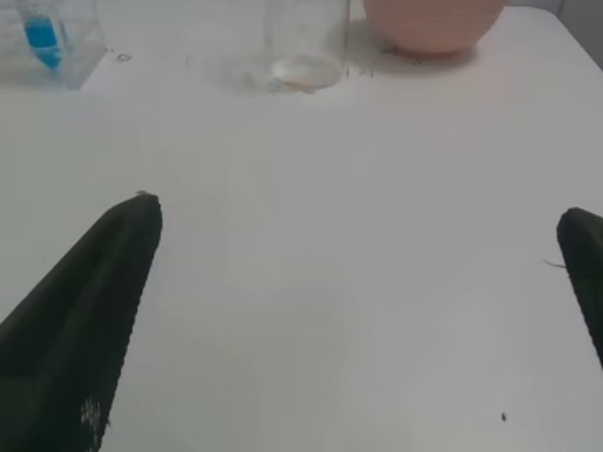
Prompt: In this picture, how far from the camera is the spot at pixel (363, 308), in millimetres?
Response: 285 millimetres.

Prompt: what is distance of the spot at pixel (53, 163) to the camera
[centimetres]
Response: 38.6 centimetres.

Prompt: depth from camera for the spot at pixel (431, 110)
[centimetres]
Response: 45.3 centimetres.

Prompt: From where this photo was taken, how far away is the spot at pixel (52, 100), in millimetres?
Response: 455 millimetres.

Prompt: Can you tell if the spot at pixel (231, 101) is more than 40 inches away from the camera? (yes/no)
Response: No.

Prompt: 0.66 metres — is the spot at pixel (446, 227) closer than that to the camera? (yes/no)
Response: Yes.

